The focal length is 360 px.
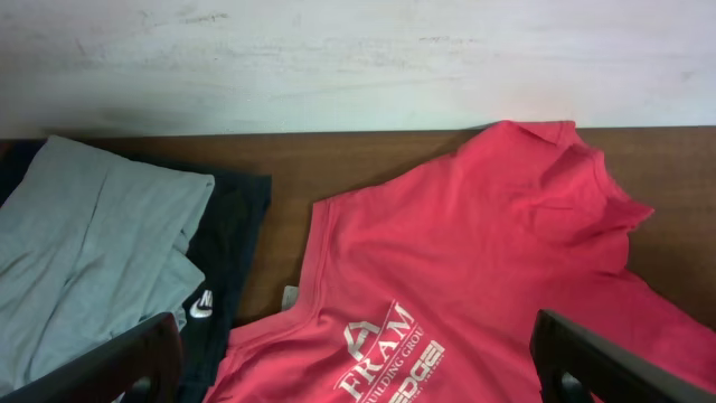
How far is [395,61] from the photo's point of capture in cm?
32.1

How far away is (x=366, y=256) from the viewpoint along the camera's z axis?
38.4 cm

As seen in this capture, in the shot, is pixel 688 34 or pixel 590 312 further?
pixel 590 312

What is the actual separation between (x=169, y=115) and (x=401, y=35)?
263 mm

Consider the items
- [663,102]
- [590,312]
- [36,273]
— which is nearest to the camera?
[36,273]

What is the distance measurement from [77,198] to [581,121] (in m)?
0.531

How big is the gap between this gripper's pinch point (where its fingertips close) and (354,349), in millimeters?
279

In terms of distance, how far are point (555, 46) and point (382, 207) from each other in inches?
8.66

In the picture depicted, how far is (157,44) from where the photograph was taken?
0.953 feet

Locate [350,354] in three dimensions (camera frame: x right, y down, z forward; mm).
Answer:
(-7, 147, 351)

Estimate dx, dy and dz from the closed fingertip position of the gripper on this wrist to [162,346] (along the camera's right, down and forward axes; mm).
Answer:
(-46, 1, -9)

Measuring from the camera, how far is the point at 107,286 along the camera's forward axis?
0.938ft

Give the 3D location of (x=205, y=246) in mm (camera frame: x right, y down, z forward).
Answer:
(-141, 41, 335)

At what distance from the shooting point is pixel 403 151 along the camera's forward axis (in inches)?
16.93

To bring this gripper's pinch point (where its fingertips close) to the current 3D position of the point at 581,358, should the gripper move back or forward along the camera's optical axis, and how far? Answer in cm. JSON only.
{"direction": "back", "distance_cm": 2.0}

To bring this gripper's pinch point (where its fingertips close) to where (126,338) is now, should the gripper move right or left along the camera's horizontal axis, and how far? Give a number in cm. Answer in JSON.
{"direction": "left", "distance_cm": 4.8}

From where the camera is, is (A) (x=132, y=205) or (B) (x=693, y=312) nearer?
(A) (x=132, y=205)

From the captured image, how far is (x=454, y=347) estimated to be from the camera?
0.357m

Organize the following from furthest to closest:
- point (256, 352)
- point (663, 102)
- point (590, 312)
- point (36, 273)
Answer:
point (663, 102)
point (590, 312)
point (256, 352)
point (36, 273)

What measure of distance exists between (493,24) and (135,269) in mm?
343

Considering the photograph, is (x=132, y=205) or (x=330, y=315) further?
(x=330, y=315)

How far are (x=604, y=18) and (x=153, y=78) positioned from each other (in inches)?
15.15

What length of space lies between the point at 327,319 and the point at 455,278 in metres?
0.139

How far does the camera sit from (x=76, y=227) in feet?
0.974

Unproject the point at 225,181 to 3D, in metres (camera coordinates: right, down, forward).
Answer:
(-0.133, -0.020, 0.363)

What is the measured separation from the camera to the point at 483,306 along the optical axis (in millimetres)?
371

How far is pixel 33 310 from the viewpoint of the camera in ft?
0.912
